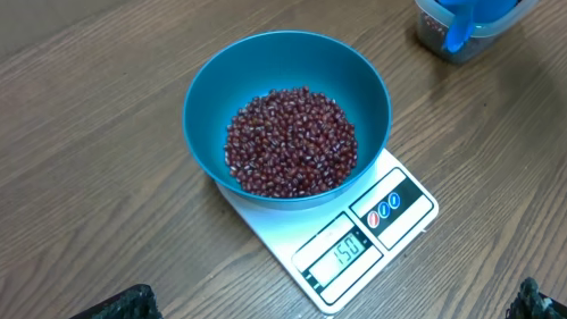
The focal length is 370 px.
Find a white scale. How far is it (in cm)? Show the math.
Location: (334, 242)
Opposite edges: (273, 254), (388, 152)
Size in pixels = √((388 − 273)² + (254 − 152)²) = 154 px
True size ≈ 15.1 cm
Depth = focal length × true size / size in pixels = 370 × 15.1 / 154 = 36.3 cm
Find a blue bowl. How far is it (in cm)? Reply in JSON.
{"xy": [278, 60], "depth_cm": 35.4}
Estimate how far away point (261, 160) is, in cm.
33.0
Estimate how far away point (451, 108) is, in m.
0.44
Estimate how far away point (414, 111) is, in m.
0.43
